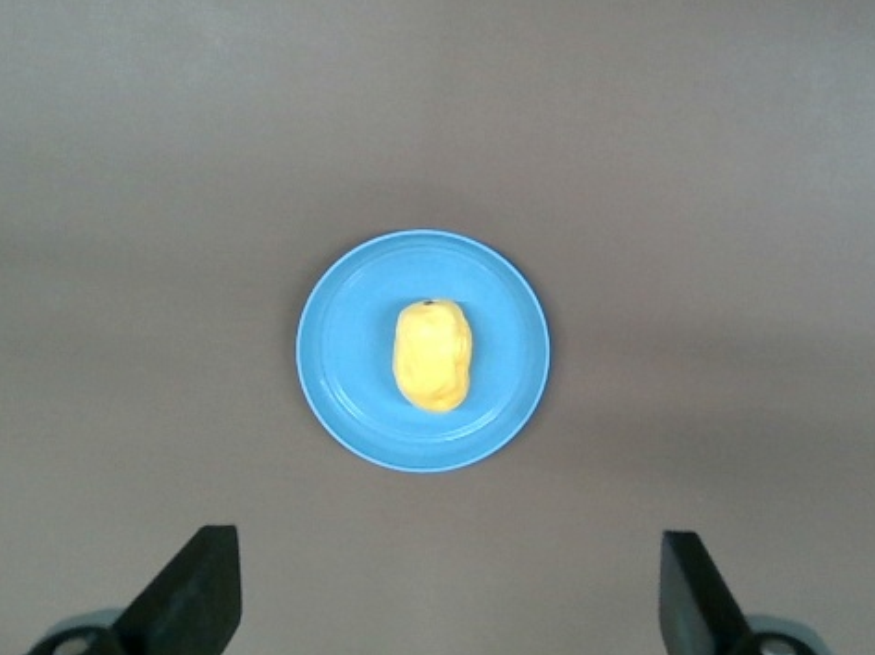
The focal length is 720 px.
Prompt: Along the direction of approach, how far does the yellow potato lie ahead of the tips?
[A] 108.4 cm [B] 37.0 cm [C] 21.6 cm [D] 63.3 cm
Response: B

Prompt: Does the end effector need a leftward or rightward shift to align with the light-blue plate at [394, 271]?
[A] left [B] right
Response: A

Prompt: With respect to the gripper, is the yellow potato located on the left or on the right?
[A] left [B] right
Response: A

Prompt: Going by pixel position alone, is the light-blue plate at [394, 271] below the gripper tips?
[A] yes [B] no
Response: B

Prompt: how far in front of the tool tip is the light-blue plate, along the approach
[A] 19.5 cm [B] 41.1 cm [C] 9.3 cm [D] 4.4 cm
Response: B

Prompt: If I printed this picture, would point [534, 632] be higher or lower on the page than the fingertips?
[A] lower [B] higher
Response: A

